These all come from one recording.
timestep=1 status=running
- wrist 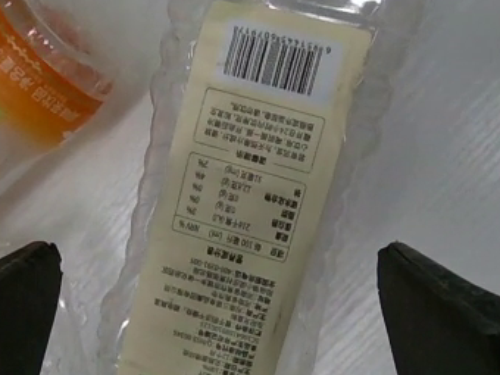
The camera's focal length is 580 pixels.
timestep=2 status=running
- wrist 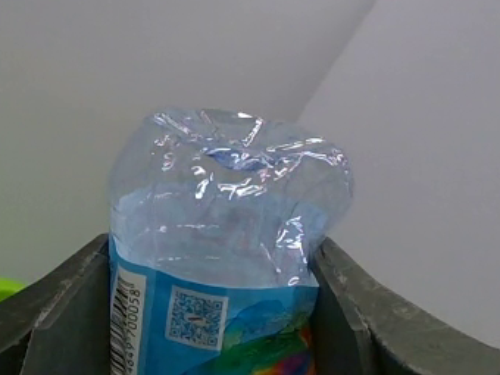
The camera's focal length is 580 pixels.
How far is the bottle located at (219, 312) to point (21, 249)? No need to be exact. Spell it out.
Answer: nineteen inches
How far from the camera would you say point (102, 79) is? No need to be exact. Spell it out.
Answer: twenty inches
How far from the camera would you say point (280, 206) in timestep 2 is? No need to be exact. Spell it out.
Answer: five inches
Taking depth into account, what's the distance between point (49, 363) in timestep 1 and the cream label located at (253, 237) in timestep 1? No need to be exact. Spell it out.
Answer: six inches
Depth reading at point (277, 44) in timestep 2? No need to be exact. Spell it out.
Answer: twenty-six inches
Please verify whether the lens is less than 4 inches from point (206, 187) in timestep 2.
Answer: no
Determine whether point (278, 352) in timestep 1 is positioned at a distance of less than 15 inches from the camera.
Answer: yes
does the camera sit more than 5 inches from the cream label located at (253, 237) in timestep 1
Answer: yes
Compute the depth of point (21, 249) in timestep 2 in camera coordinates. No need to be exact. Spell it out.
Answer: twenty-one inches
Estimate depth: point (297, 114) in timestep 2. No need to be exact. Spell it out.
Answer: twenty-nine inches
